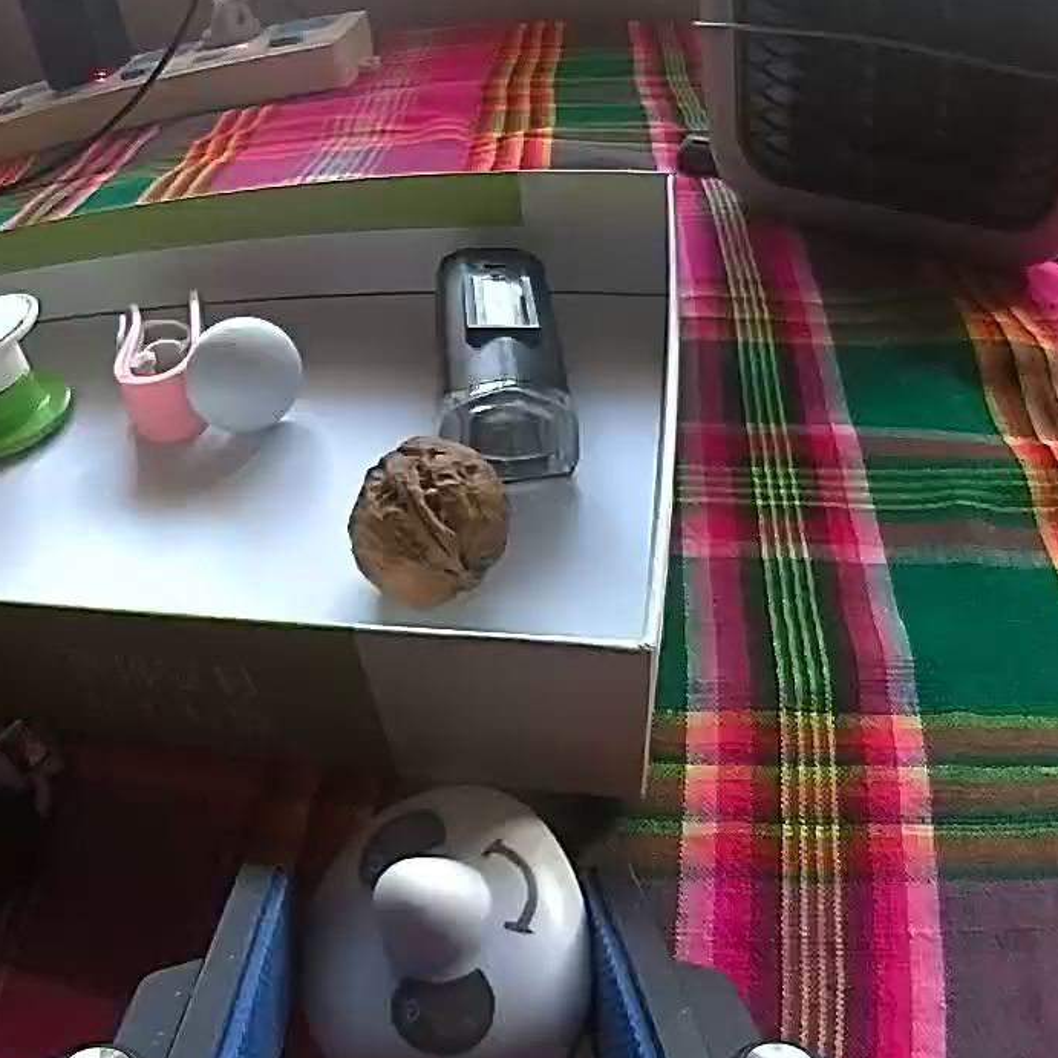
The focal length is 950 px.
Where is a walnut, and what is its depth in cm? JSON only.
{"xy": [427, 529], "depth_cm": 15.0}
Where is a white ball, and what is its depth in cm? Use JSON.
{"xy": [248, 369], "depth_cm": 19.5}
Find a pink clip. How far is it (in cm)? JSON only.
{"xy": [155, 348], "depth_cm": 21.5}
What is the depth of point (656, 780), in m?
0.14
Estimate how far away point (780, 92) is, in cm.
20.7
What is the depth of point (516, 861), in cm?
10.9
